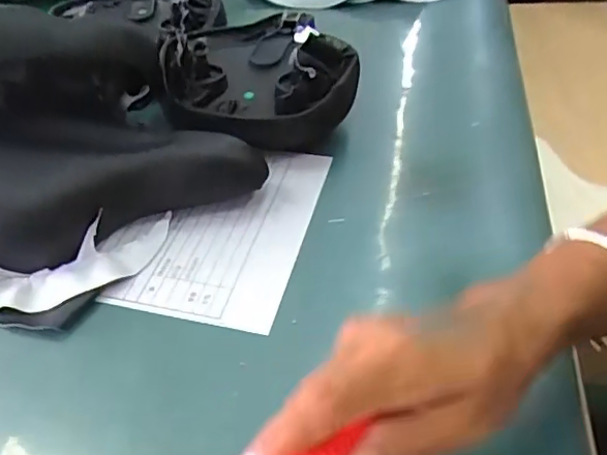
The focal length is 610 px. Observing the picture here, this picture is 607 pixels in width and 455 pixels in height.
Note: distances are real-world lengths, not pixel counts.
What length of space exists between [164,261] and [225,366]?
0.108 metres

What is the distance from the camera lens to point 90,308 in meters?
0.407

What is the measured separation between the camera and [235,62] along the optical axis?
581mm

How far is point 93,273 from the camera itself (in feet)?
1.386

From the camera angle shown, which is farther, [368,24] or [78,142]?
[368,24]

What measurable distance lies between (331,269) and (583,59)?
89.7cm

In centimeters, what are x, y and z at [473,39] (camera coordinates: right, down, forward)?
(26.7, -29.6, 98.0)

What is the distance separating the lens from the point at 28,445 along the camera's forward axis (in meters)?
0.330

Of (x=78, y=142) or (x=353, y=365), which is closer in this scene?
(x=353, y=365)

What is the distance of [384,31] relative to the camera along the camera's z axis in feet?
2.810

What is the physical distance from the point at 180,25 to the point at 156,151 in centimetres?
24.0

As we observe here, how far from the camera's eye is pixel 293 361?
0.378m

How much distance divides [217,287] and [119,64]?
213 millimetres

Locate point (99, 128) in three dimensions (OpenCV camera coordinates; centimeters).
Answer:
(-16.5, -8.0, 48.3)

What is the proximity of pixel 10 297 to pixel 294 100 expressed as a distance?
273 millimetres

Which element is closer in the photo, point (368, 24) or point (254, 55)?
point (254, 55)

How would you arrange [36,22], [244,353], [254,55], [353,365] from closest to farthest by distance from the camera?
[353,365]
[244,353]
[36,22]
[254,55]

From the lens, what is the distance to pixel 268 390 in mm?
358

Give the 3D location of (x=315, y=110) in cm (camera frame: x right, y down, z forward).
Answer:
(1.0, -10.1, 52.5)

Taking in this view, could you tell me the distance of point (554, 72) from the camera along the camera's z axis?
1072 millimetres

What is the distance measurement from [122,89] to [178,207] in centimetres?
12.0

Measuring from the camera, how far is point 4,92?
1.454ft

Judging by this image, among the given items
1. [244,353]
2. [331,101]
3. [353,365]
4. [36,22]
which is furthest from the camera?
[331,101]
